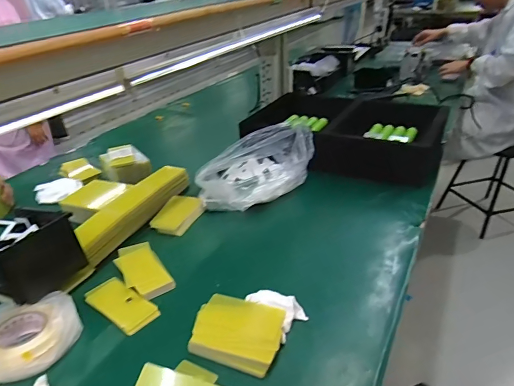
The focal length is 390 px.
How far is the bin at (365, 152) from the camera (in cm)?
109.2
